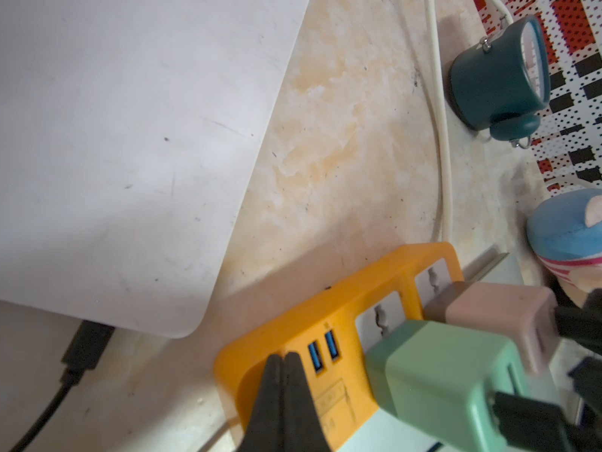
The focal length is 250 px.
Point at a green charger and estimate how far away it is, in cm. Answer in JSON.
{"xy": [439, 368], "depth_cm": 9.5}
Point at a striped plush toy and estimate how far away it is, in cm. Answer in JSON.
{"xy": [579, 215], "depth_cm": 24.1}
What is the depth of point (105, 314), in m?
0.089
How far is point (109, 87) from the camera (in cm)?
9.9
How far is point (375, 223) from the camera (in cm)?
18.0
